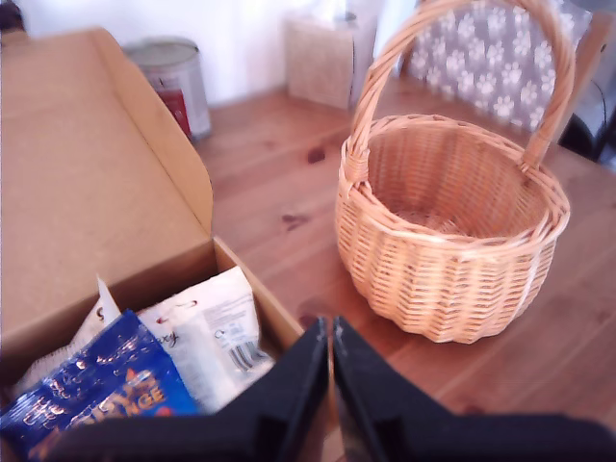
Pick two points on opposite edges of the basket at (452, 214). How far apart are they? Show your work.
Physical span ≈ 18.3 cm
Opposite edges: (341, 165), (550, 172)
Apparent span = √((550 − 341)² + (172 − 165)²) = 209 px
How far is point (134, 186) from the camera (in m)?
0.386
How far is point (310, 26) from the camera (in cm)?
65.7
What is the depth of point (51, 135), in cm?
38.9
